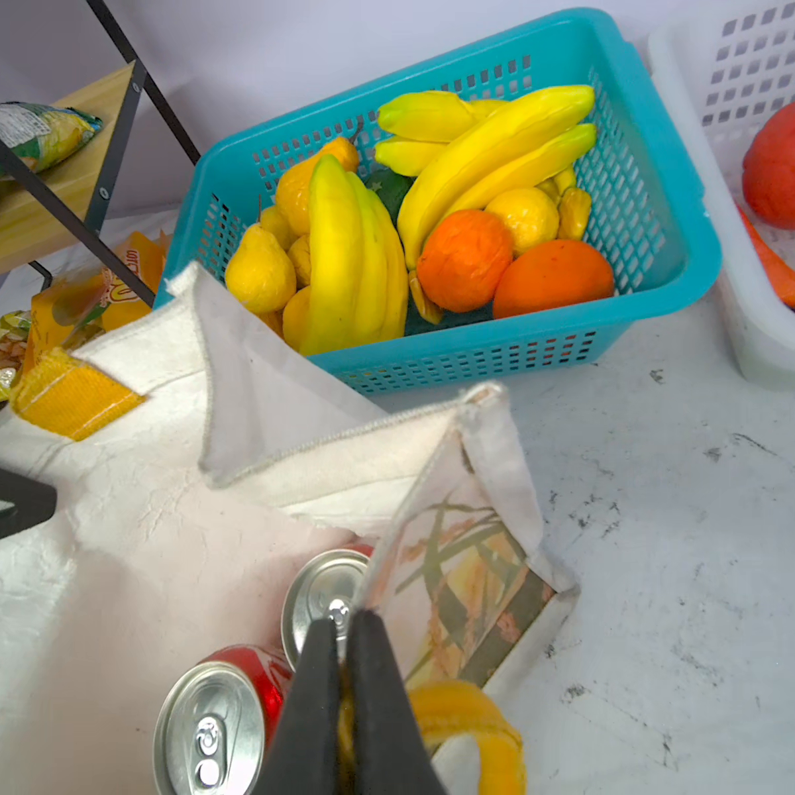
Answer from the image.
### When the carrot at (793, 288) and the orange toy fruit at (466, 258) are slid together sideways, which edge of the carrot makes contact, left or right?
Left.

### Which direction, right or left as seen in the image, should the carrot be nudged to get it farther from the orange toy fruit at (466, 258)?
Right.

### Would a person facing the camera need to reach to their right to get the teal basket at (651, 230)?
No.

